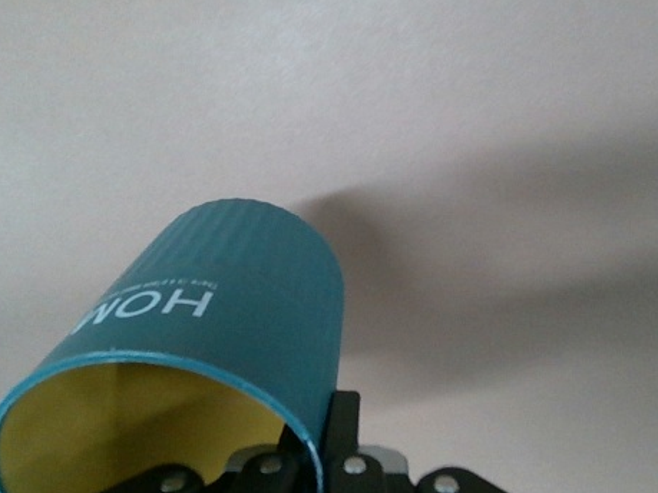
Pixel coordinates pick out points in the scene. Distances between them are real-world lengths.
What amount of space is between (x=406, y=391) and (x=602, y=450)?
4.03 inches

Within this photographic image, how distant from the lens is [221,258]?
0.156m

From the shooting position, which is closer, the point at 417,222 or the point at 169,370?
the point at 169,370

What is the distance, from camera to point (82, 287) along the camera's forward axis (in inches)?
12.63

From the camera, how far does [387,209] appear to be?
267 millimetres

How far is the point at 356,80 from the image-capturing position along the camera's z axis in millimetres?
254

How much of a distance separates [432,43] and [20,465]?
214 millimetres

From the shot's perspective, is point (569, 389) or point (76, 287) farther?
point (76, 287)

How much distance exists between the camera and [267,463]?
0.121 meters

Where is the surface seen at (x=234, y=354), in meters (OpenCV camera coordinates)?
(-0.021, 0.024, 0.127)

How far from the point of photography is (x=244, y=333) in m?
0.134

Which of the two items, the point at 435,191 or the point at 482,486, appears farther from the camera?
the point at 435,191

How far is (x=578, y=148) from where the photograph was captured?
0.240 metres

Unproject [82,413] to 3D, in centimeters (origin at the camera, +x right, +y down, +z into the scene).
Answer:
(-7.0, 4.7, 16.4)

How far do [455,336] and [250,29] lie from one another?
17.9 centimetres

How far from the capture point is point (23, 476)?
143 mm

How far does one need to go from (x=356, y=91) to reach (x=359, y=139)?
0.023 m

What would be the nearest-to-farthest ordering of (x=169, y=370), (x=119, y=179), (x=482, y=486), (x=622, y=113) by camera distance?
(x=482, y=486) → (x=169, y=370) → (x=622, y=113) → (x=119, y=179)

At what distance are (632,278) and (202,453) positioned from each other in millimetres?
200

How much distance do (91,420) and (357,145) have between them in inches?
6.29

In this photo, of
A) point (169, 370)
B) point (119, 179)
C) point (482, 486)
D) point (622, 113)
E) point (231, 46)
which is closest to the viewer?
point (482, 486)

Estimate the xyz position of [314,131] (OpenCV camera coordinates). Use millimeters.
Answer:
(-7, -55, 265)

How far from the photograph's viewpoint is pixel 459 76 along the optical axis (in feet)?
0.803
